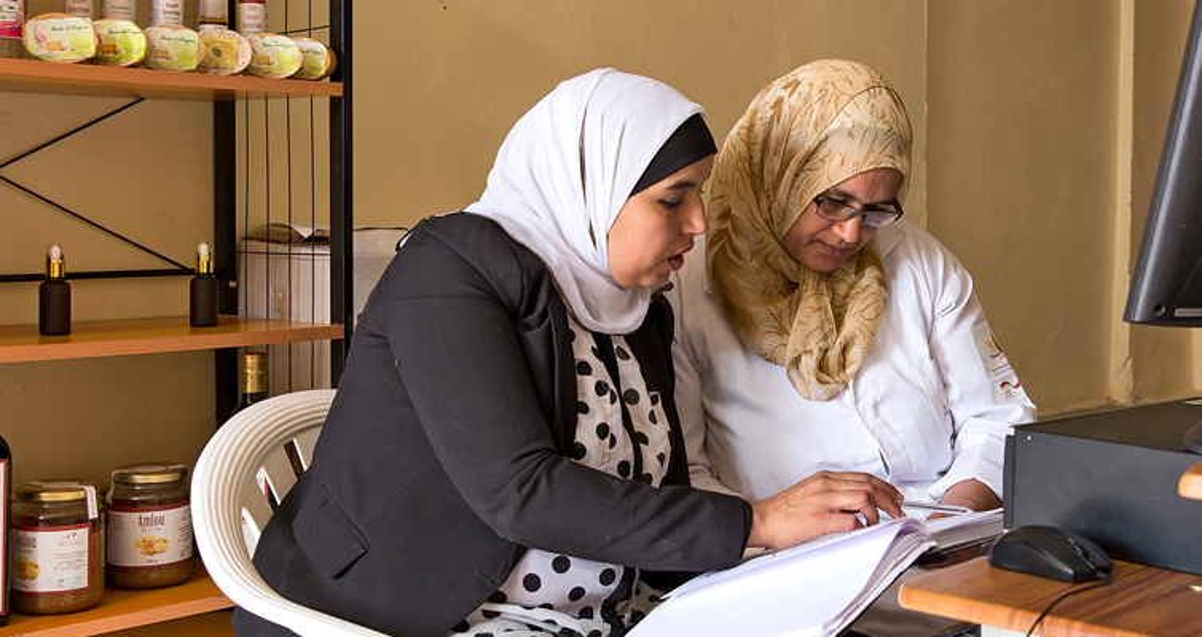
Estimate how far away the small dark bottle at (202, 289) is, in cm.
182.1
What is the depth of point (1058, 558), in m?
0.88
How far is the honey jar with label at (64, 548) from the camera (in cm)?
160.1
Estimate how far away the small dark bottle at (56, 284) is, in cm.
167.1
